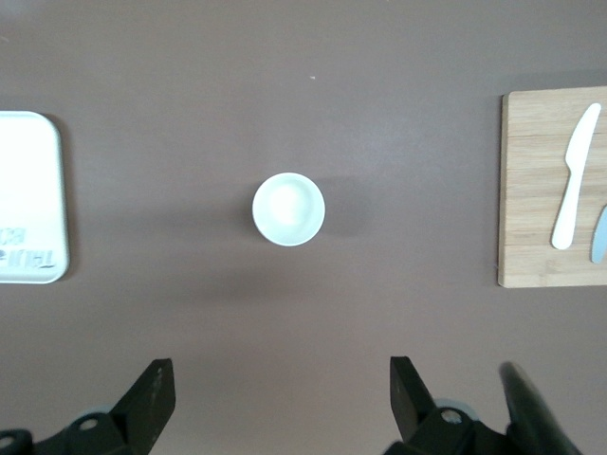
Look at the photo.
The off-center distance of the cutting board at pixel (541, 118) from the gripper centerline is 291 mm to the right.
Ignoring sideways offset, the cutting board at pixel (541, 118) is ahead of the fingertips along the gripper's axis by 283 mm.
